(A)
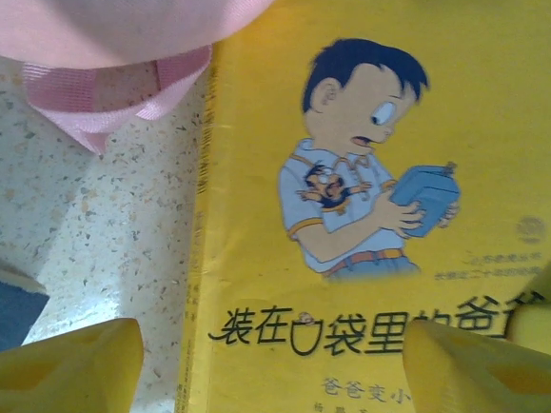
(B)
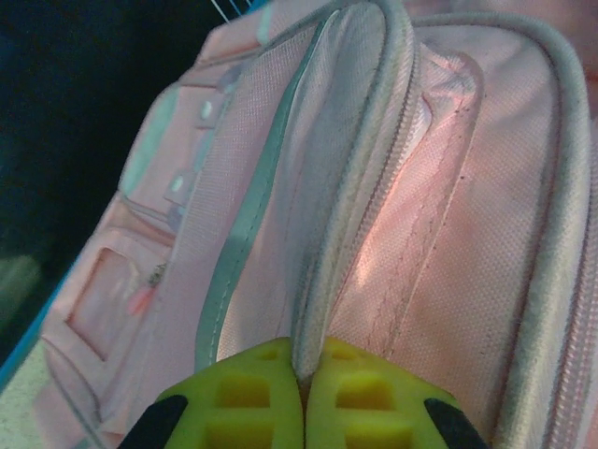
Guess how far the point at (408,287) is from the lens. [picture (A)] 14.1 centimetres
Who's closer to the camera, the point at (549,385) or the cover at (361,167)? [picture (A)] The point at (549,385)
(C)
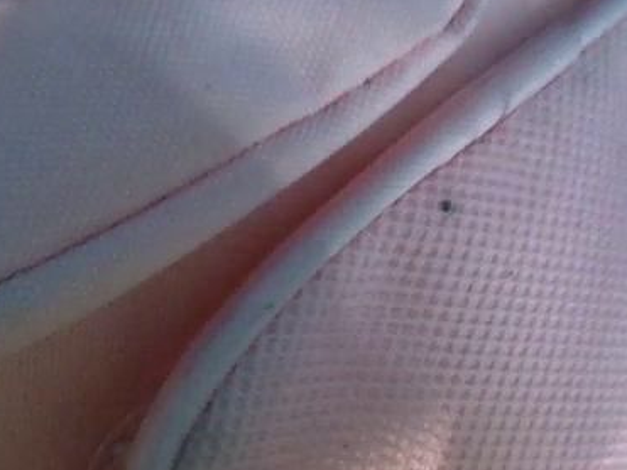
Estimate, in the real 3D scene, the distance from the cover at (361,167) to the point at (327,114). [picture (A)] 2.7 centimetres
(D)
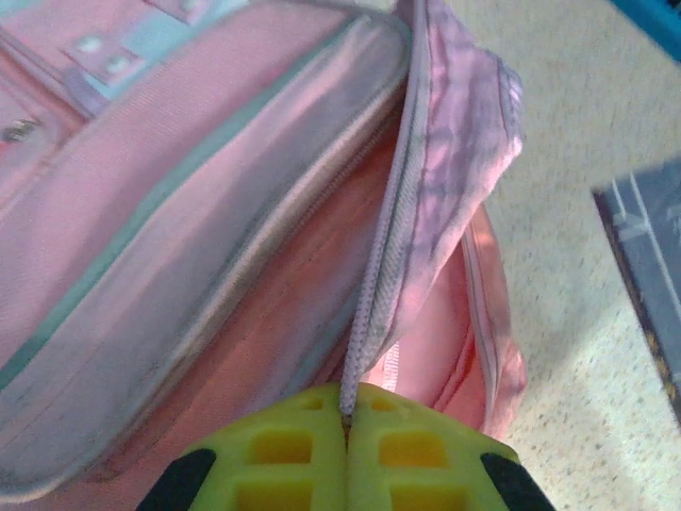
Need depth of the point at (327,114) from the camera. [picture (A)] 15.6 centimetres
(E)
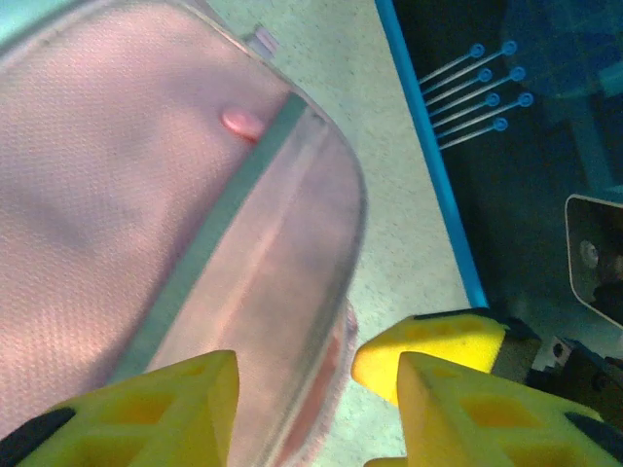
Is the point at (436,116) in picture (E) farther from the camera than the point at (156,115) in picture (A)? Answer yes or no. Yes
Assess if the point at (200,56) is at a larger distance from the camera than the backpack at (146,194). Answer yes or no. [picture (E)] Yes
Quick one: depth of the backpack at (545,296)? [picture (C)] 9.4 centimetres
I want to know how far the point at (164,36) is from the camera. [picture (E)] 16.7 centimetres
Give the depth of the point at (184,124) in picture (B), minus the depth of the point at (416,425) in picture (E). 23.7 centimetres
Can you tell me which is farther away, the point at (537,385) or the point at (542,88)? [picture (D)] The point at (542,88)
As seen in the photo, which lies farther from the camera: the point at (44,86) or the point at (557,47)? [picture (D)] The point at (557,47)
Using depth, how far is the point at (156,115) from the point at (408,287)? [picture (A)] 12.5 centimetres
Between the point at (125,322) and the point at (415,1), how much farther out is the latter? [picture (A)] 6.9 centimetres
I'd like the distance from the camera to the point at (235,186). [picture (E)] 16.4 centimetres
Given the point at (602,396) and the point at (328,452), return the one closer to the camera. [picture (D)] The point at (328,452)
